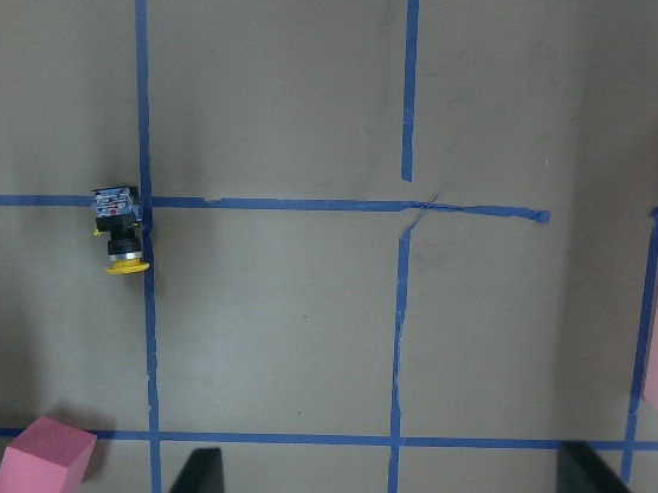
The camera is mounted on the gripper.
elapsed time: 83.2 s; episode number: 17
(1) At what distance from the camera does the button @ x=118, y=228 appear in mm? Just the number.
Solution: 493
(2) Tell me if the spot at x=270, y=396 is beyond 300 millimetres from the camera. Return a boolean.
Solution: True
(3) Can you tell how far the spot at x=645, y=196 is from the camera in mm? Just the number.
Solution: 501
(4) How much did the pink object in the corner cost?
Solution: Can't tell from the photo.
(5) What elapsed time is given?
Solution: The elapsed time given is 83.2 s.
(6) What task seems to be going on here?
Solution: A gripper seems to be moving over a taped grid, perhaps to pick up or place objects, though it isn't holding anything in view.
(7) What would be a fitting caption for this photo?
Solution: A grey surface marked with a grid of blue tape, with a few small objects near its edges.
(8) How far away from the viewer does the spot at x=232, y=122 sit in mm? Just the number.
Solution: 509
